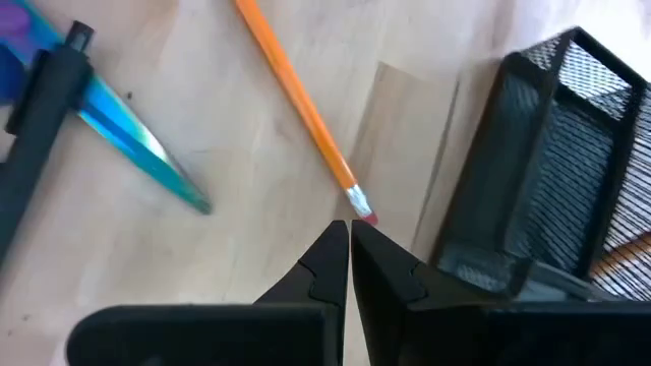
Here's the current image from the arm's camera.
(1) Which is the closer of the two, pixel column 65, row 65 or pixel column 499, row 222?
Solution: pixel column 65, row 65
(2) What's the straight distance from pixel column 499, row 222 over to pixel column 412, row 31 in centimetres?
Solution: 9.9 centimetres
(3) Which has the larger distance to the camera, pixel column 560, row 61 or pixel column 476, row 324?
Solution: pixel column 560, row 61
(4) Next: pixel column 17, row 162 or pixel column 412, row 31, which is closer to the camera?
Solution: pixel column 17, row 162
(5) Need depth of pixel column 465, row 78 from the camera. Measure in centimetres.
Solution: 17.1 centimetres
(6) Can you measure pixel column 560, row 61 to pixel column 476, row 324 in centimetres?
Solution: 15.4 centimetres
